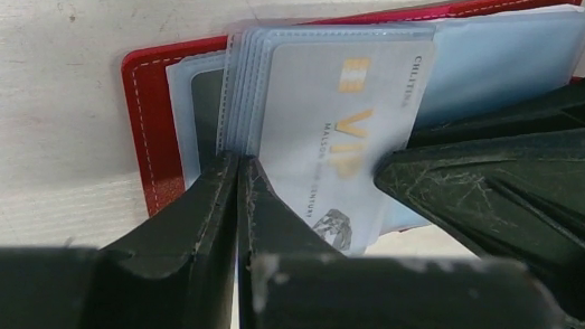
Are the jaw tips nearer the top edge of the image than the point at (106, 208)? yes
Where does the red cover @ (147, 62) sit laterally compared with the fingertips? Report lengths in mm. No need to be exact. 24 millimeters left
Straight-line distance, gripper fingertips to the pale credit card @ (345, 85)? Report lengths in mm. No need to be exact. 40 millimeters
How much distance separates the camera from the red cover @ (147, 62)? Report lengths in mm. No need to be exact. 131 millimeters
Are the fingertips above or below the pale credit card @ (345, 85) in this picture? below
